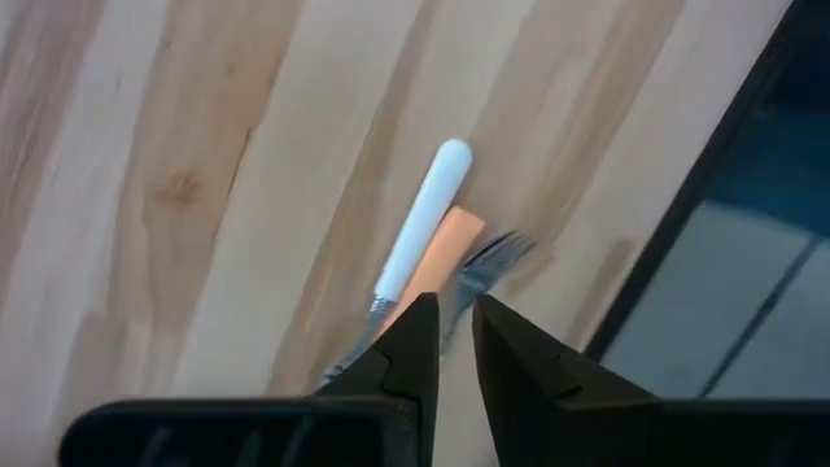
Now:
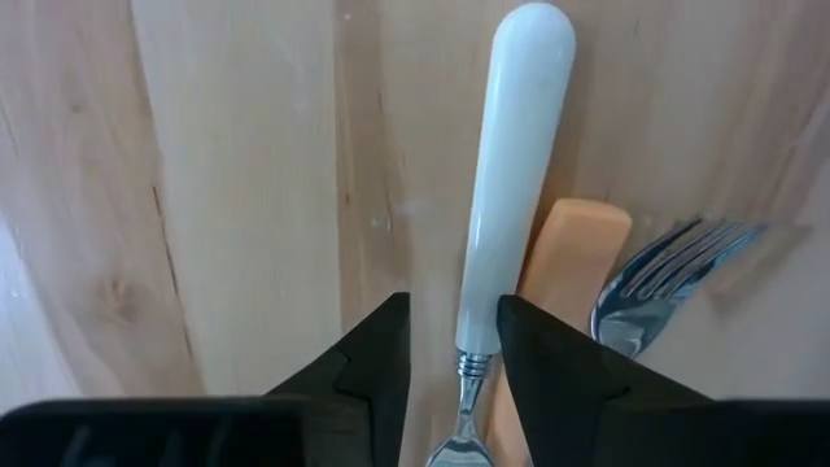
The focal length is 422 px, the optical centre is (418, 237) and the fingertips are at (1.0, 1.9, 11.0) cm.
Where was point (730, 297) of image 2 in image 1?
[518, 285]
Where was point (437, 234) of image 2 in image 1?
[394, 207]
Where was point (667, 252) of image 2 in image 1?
[493, 249]
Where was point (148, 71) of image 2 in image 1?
[283, 66]
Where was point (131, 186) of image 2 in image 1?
[234, 123]
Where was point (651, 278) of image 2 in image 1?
[487, 260]
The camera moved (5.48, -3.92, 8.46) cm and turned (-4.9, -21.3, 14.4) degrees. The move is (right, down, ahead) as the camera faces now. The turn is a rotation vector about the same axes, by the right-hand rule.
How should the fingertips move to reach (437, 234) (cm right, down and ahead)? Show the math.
In image 1: (394, 207)
Lens distortion: small
With the camera's turn undone = (394, 207) rotated by (4.9, 21.3, -14.4) degrees = (542, 155)
Disparity in x = 542 − 437 = 105 px
Pixels from centre = 542 − 418 = 124 px
Depth = (focal length × move right − pixels from centre × move ahead) ÷ disparity = (422 × 5.48 − 124 × 8.46) ÷ 105 = (2312.56 − 1049.04) ÷ 105 = 1263.52 ÷ 105 = 12.0 cm
Right of the camera = (x − centre x) × depth ÷ focal length = (437 − 418) × 12.0 ÷ 422 = 0.5 cm
Down from the camera = (y − centre y) × depth ÷ focal length = (234 − 237) × 12.0 ÷ 422 = -0.1 cm
From the fingertips = (right, down, depth) − fingertips = (0.5, -0.1, 12.0) − (1.0, 1.9, 11.0) = (-0.5, -2.0, 1.0) cm
Between the fingers? no
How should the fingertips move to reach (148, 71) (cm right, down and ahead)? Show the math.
In image 1: (283, 66)
Lens distortion: small
With the camera's turn undone = (283, 66) rotated by (4.9, 21.3, -14.4) degrees = (400, 54)
Disparity in x = 400 − 148 = 252 px
Pixels from centre = 400 − 418 = -18 px
Depth = (focal length × move right − pixels from centre × move ahead) ÷ disparity = (422 × 5.48 − (-18) × 8.46) ÷ 252 = (2312.56 − (-152.28)) ÷ 252 = 2464.84 ÷ 252 = 9.8 cm
Right of the camera = (x − centre x) × depth ÷ focal length = (148 − 418) × 9.8 ÷ 422 = -6.3 cm
Down from the camera = (y − centre y) × depth ÷ focal length = (71 − 237) × 9.8 ÷ 422 = -3.9 cm
From the fingertips = (right, down, depth) − fingertips = (-6.3, -3.9, 9.8) − (1.0, 1.9, 11.0) = (-7.3, -5.8, -1.2) cm
Between the fingers? no
